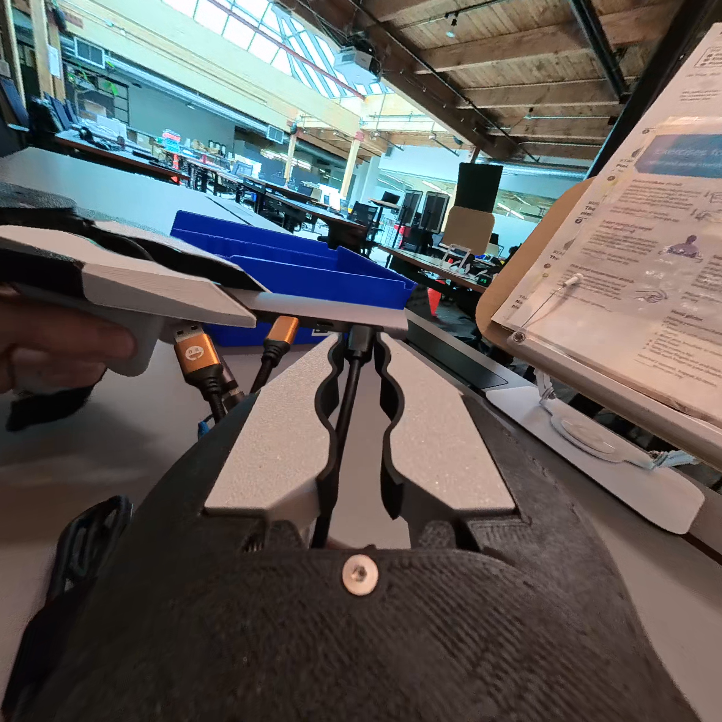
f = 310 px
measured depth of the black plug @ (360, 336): 14 cm
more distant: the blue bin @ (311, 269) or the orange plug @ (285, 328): the blue bin
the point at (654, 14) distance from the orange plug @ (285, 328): 531 cm
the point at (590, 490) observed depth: 30 cm
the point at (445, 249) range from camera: 440 cm
